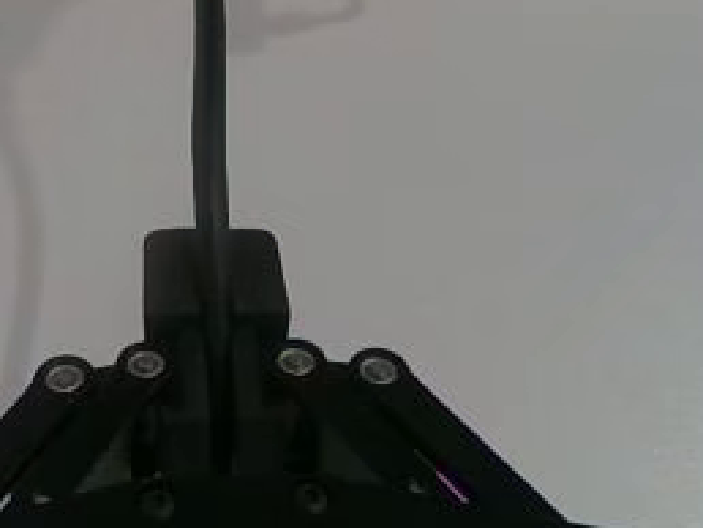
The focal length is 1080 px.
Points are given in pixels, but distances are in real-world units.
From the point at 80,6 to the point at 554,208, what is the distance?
0.144m

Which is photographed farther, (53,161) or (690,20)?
(690,20)

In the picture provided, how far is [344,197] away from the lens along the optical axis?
0.905ft

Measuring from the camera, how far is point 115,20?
0.982 ft

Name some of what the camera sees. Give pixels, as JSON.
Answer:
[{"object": "data cable", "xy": [202, 36]}]

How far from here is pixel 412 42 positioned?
0.996ft

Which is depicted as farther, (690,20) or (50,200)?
(690,20)

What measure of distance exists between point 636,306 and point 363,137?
0.078 m

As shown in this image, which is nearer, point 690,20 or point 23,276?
point 23,276

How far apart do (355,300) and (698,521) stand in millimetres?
86

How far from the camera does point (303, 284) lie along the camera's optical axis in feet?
0.863

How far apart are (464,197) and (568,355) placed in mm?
47

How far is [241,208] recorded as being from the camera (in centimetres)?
27.1

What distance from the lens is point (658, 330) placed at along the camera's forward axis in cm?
26.8

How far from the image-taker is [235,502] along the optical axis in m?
0.114

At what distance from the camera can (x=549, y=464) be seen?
0.816 feet

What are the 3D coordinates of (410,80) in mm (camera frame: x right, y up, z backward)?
(16, 51, -297)

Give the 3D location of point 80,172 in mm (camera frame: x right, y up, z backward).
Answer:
(-71, 24, -273)
